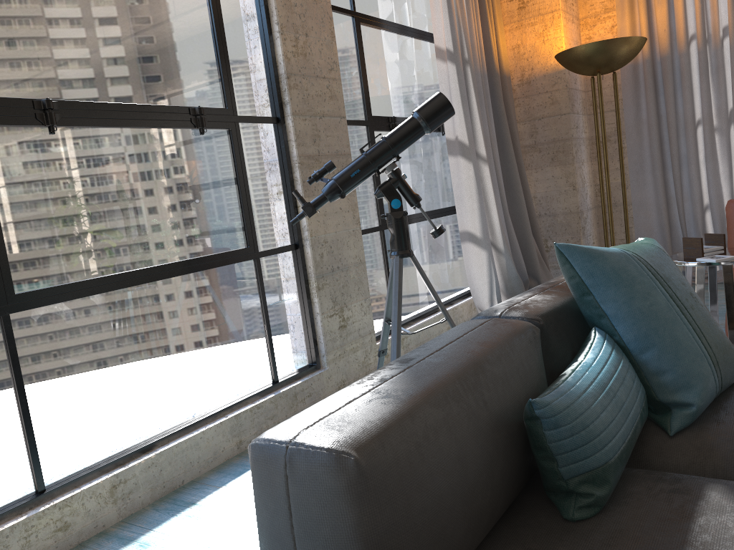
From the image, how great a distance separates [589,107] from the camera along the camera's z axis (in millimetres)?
5499

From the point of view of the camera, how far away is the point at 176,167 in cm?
259

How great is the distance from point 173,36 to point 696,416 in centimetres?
233

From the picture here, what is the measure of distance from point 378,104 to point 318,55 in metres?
0.67

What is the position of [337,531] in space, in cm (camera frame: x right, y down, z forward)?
(-4, 35, 88)

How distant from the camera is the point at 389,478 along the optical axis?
2.98 feet

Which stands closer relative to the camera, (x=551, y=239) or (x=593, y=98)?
(x=593, y=98)

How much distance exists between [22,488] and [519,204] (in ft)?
12.2

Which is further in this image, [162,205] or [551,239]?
[551,239]

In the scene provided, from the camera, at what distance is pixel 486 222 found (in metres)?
4.39

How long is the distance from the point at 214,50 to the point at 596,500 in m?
2.41

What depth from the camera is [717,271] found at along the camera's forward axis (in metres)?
4.90

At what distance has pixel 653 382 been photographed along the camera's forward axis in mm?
1522

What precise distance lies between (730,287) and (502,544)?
1657 mm

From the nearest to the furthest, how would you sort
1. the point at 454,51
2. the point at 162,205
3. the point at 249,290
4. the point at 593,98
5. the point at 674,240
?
the point at 162,205 → the point at 249,290 → the point at 454,51 → the point at 593,98 → the point at 674,240

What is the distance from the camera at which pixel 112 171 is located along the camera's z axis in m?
2.35

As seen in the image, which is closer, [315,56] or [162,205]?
[162,205]

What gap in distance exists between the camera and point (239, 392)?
9.30 ft

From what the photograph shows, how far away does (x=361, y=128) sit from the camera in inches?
146

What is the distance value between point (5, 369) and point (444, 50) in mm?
3223

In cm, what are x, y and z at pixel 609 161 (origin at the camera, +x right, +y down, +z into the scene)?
(210, -98, 549)

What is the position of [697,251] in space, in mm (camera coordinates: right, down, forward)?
(1264, -89, 2434)

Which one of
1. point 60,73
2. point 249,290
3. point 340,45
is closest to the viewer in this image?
point 60,73
